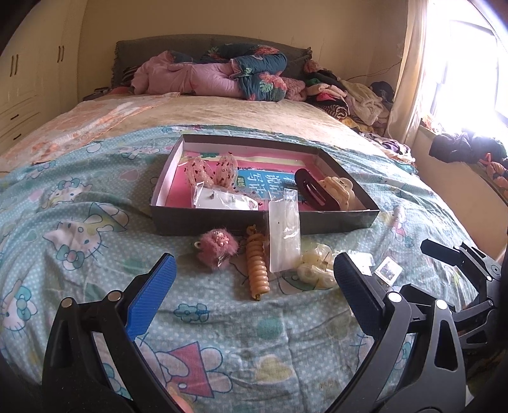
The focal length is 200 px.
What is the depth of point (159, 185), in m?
0.216
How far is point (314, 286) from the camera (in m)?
0.177
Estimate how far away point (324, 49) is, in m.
1.718
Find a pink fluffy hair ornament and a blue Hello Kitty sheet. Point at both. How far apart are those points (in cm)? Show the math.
Pink fluffy hair ornament: pixel (216, 246), depth ≈ 16.4 cm
Blue Hello Kitty sheet: pixel (240, 336), depth ≈ 13.1 cm
Offset across the image ≈ 7.4 cm
Depth offset = 16.4 - 13.1 = 3.3 cm
Distance = √(offset across the image² + depth offset²) = √(7.4² + 3.3²) = 8.1 cm
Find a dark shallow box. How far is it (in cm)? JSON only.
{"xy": [171, 221], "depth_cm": 18.9}
